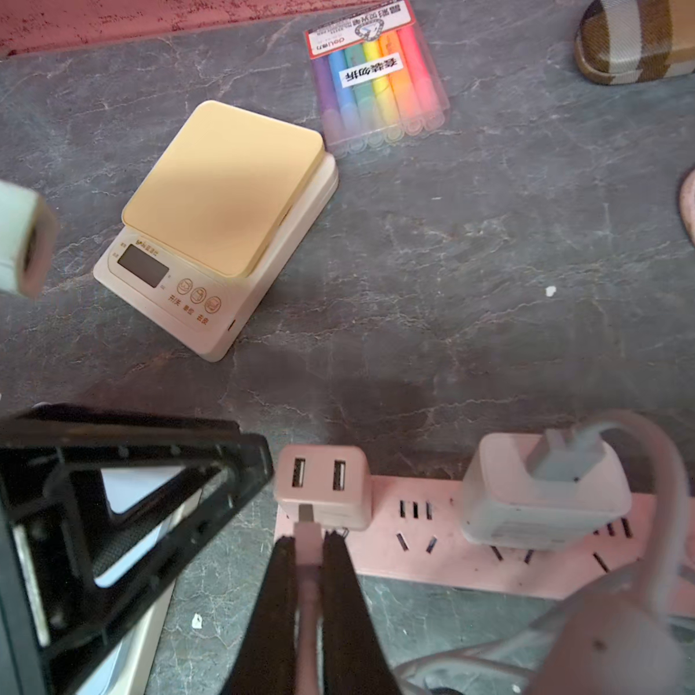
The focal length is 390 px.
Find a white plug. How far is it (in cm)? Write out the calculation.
Pixel: (323, 476)
Edges: (276, 485), (371, 488)
Apparent span = sqrt((371 - 276)^2 + (488 - 485)^2) = 95 px
Real span: about 4.1 cm
Distance from the camera = focal length * real span / apparent span = 390 * 4.1 / 95 = 16.8 cm
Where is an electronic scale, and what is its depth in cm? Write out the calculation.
Pixel: (230, 198)
Edges: (150, 317), (281, 121)
Apparent span = sqrt((281 - 150)^2 + (317 - 121)^2) = 236 px
Real span: about 17.0 cm
Distance from the camera = focal length * real span / apparent span = 390 * 17.0 / 236 = 28.1 cm
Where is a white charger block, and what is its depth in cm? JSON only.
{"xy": [527, 512], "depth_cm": 14.1}
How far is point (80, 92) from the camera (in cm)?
43.8
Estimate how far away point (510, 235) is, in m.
0.27
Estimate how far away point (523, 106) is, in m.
0.30
